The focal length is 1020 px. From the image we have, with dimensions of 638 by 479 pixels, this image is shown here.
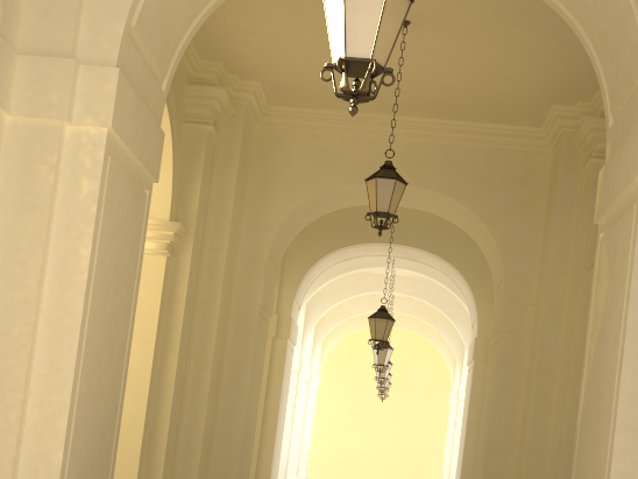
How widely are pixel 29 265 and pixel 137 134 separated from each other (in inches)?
57.4

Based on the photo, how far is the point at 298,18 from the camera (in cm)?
1268

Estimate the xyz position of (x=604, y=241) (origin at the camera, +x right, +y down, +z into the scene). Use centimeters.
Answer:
(214, 3, 787)

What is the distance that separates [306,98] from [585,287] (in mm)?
4917

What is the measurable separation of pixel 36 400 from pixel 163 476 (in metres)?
6.86

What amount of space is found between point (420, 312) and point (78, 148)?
1032 inches

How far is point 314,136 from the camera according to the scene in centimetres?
1597

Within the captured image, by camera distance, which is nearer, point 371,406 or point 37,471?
point 37,471

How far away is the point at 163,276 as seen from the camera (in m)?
13.5

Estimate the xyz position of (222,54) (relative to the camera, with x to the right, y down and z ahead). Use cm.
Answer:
(-130, -245, 1408)

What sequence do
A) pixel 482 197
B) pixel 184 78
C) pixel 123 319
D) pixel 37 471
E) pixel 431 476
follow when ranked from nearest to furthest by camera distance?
pixel 37 471 → pixel 123 319 → pixel 184 78 → pixel 482 197 → pixel 431 476

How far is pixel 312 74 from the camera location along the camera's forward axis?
14.4 metres

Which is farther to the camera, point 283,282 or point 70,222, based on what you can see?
point 283,282

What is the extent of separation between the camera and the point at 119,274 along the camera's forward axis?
7.77m

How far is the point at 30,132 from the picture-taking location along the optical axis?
713cm

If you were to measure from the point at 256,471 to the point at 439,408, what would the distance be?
896 inches

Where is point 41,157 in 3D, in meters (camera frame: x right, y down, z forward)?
(-1.92, -0.56, 7.08)

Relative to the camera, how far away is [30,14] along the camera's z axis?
730cm

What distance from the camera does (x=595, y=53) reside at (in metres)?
8.42

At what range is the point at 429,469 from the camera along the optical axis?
40694 millimetres

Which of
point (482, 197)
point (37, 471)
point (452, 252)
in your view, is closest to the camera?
point (37, 471)

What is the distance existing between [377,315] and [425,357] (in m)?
24.1

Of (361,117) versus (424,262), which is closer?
(361,117)
